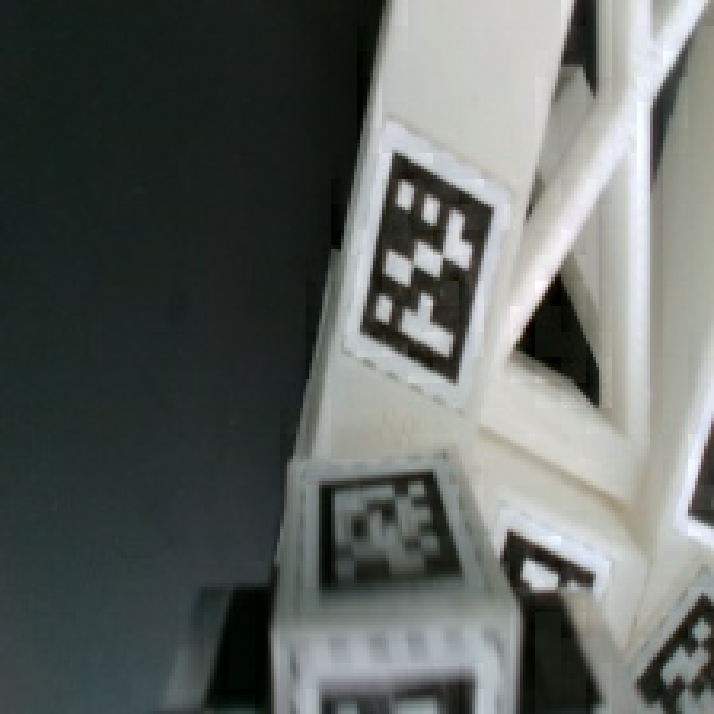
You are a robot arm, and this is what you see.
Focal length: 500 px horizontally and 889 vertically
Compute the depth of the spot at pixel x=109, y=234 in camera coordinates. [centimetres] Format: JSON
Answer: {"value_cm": 18.9}
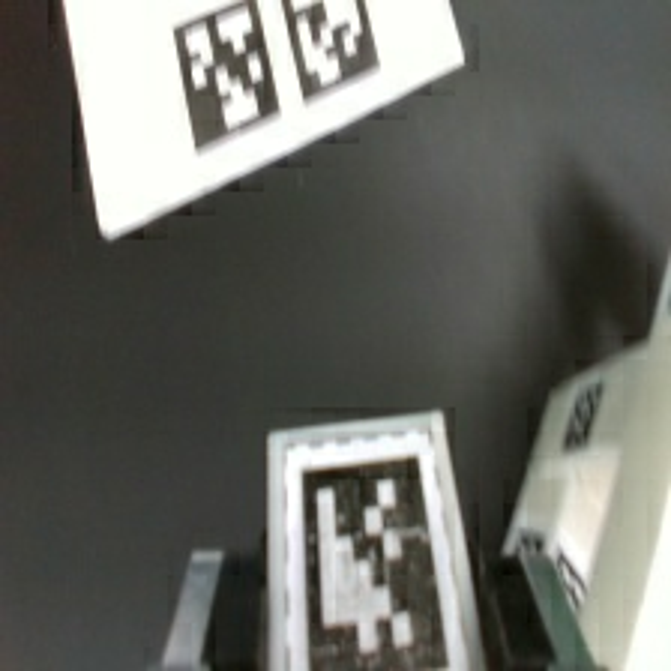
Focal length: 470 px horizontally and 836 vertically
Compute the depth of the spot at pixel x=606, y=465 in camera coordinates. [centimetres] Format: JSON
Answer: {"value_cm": 18.9}
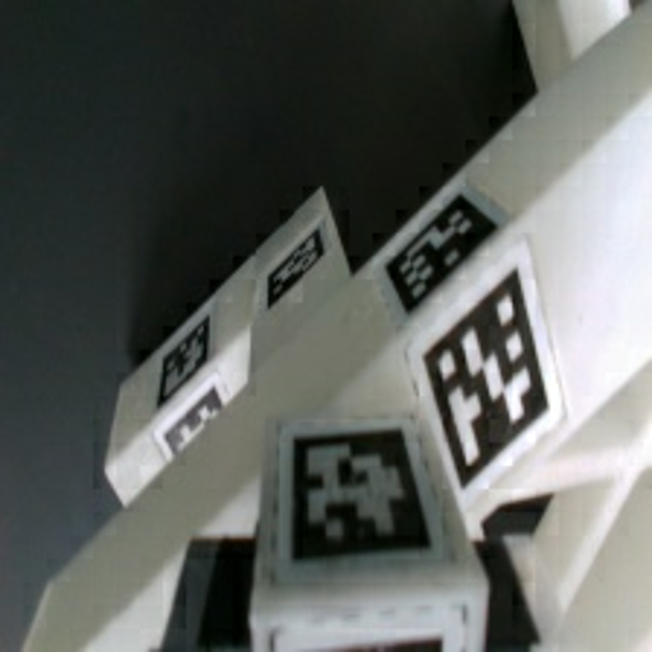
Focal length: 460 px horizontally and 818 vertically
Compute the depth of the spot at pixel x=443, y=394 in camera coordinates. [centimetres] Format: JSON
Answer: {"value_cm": 9.5}
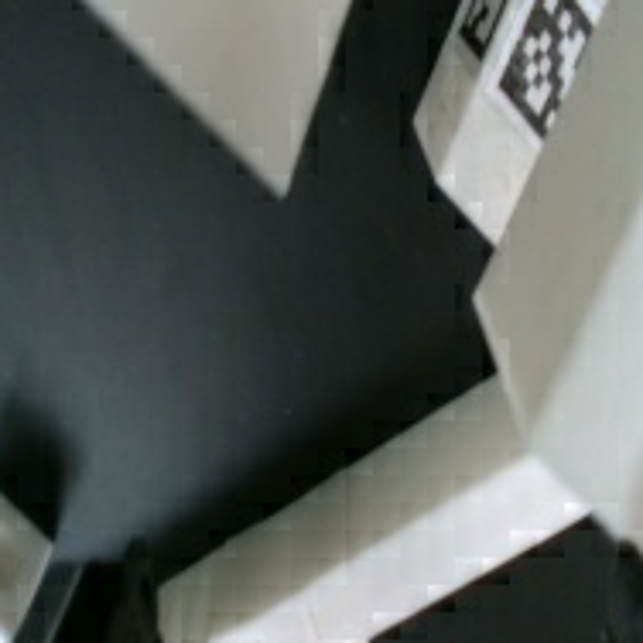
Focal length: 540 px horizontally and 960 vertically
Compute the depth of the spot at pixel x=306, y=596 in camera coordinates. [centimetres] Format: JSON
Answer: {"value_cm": 18.6}
